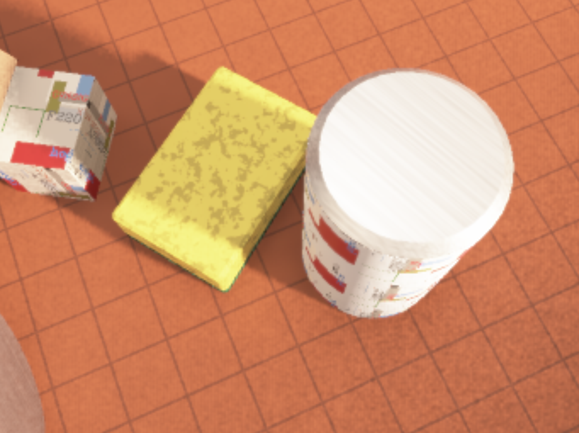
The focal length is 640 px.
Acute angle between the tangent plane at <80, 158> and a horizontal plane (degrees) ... 89
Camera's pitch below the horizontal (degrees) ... 72
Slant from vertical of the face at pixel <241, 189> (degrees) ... 90
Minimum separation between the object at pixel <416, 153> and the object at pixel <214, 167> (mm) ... 15
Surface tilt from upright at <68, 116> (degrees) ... 90
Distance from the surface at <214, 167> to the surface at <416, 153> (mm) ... 123
